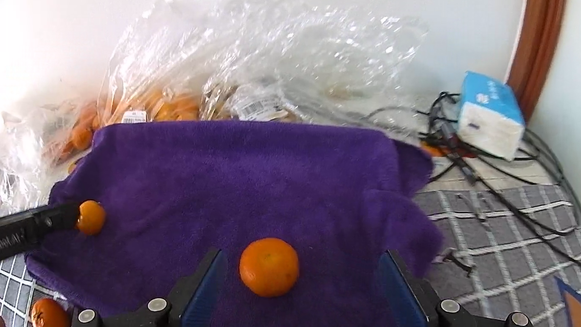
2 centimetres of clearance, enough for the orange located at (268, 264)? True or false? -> false
